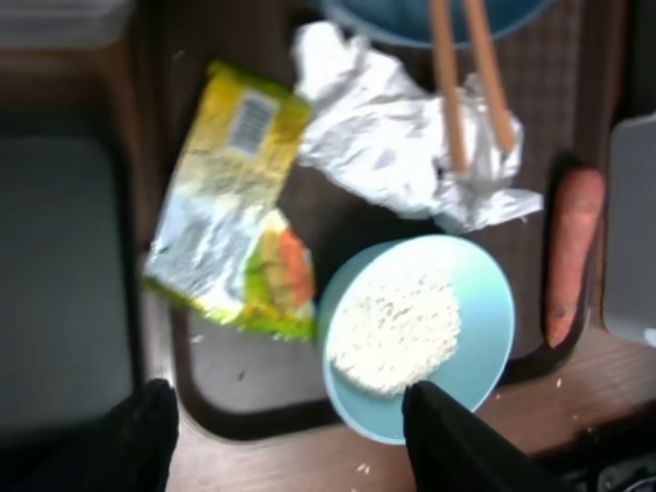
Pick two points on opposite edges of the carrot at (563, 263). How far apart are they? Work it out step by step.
Real size ≈ 12.2 cm
Edges: (546, 335), (587, 168)
Size in the image = √((587 − 546)² + (335 − 168)²) = 172 px
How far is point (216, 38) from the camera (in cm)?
22.7
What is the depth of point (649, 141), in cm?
29.7
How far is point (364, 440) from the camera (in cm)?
30.1
